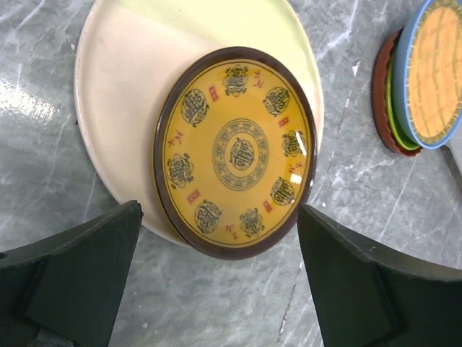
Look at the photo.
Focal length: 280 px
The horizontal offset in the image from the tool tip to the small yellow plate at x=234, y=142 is 0.009 metres right.
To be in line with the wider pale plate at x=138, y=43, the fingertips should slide 0.051 metres left.
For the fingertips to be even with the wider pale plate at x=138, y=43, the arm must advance 0.091 metres.
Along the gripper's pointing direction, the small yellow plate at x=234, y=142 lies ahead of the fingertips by 0.072 metres.
